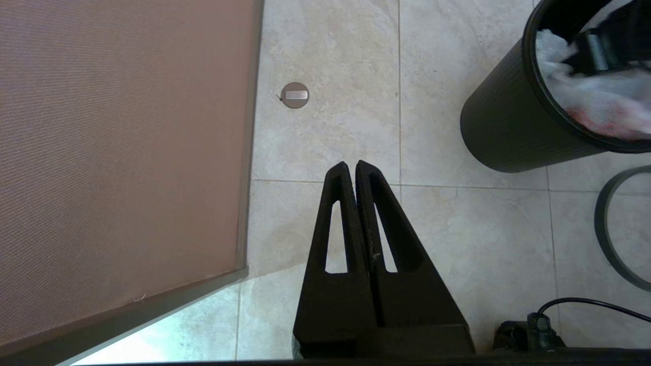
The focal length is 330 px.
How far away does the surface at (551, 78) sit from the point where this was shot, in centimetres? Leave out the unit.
45.6
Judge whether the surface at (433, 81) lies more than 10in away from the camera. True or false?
true
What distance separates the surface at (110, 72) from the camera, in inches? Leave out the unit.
10.2
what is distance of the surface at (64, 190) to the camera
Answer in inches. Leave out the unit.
8.7
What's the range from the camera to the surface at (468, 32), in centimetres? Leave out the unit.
76.7
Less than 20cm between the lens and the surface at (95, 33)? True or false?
false
